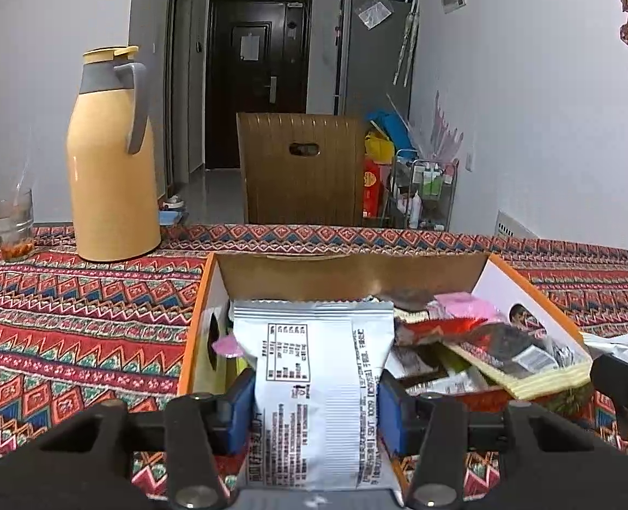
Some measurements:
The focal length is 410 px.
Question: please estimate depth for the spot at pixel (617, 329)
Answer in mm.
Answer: 430 mm

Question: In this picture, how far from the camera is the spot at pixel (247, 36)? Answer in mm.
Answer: 4205 mm

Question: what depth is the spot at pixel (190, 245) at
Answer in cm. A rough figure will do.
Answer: 62 cm

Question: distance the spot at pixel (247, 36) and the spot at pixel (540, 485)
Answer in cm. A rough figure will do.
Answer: 496 cm

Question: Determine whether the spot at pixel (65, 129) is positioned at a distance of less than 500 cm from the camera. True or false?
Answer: True

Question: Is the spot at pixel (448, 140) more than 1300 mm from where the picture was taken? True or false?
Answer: True

